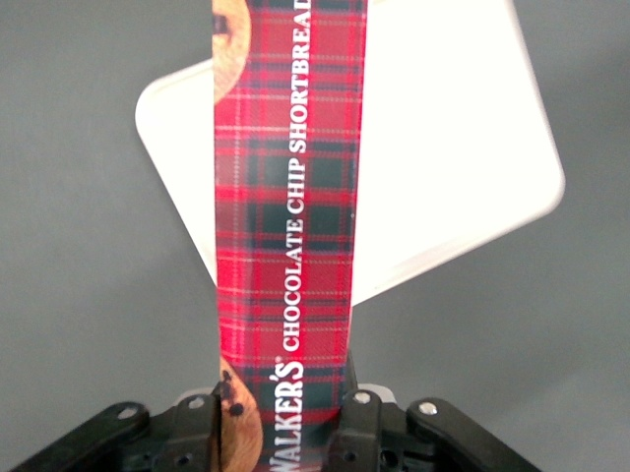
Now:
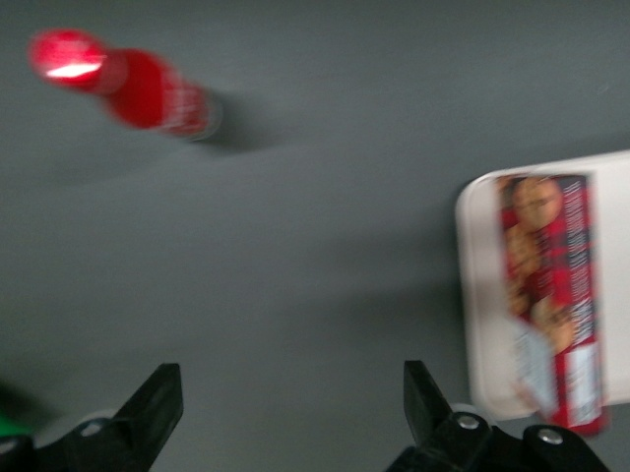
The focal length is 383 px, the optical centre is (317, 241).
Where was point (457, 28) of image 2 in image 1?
out of view
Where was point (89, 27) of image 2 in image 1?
out of view
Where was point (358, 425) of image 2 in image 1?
[141, 393]
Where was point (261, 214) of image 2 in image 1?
out of view
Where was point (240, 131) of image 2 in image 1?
out of view
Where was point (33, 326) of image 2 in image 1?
out of view
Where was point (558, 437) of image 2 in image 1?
on the gripper
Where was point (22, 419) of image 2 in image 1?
out of view
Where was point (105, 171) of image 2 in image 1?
out of view
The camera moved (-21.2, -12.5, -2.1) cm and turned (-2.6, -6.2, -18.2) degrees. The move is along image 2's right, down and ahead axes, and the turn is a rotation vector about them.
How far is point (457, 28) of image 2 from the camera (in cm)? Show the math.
Same point in image 1: out of view, so can't triangulate
Estimated depth ≈ 35.1 cm
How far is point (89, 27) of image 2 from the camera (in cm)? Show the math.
Same point in image 1: out of view, so can't triangulate
Estimated depth ≈ 34.5 cm
